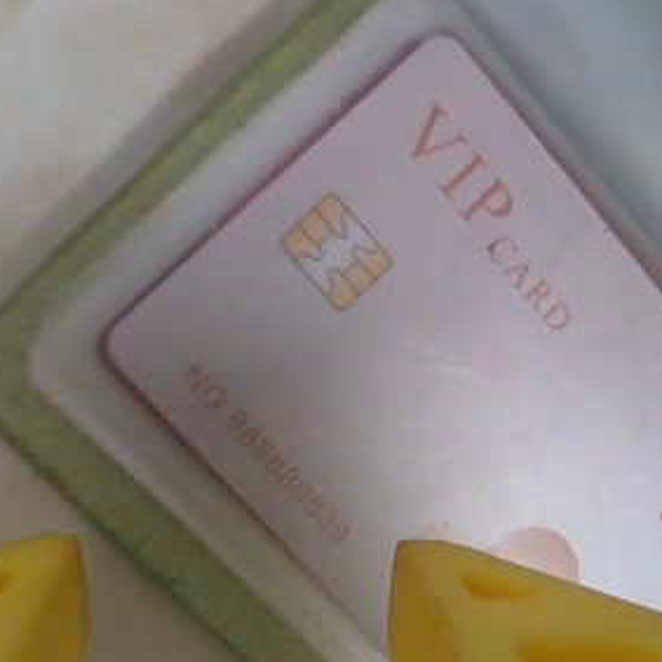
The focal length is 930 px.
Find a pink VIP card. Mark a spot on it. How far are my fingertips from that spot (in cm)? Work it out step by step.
Where the fingertips would meet: pixel (238, 584), depth ≈ 9.4 cm
Pink VIP card: pixel (482, 381), depth ≈ 10.9 cm
Ahead = object depth - fingertip depth = 10.9 - 9.4 = 1.5 cm
Right of the fingertips ≈ 2.9 cm
Down from the fingertips ≈ -1.8 cm
Total distance = sqrt(ahead^2 + right^2 + down^2) = sqrt(1.5^2 + 2.9^2 + (-1.8)^2) = 3.7 cm
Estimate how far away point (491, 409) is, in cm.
11.0
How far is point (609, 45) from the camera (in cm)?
11.8
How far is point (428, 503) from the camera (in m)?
0.111
